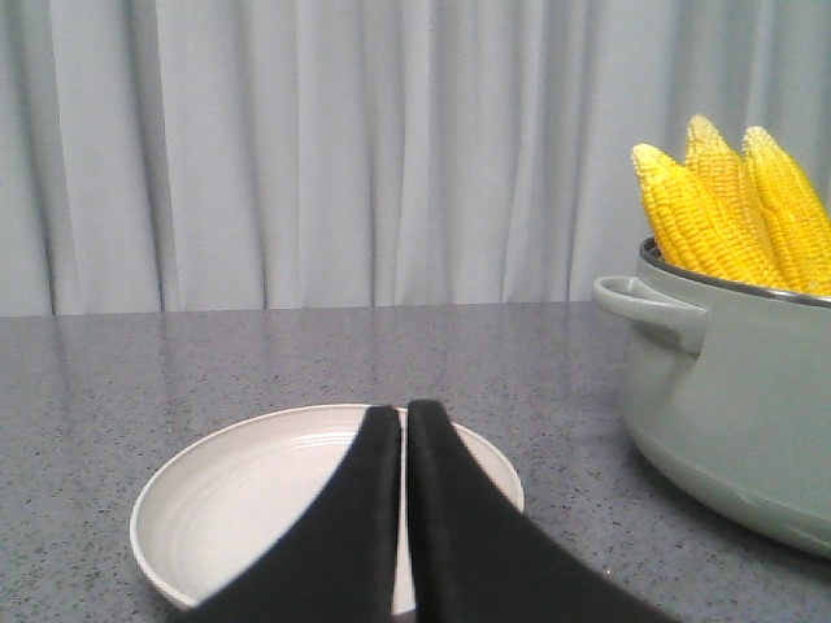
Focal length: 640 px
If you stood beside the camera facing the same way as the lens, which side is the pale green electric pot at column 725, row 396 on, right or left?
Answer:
Right
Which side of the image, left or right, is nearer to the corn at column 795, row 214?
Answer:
Right
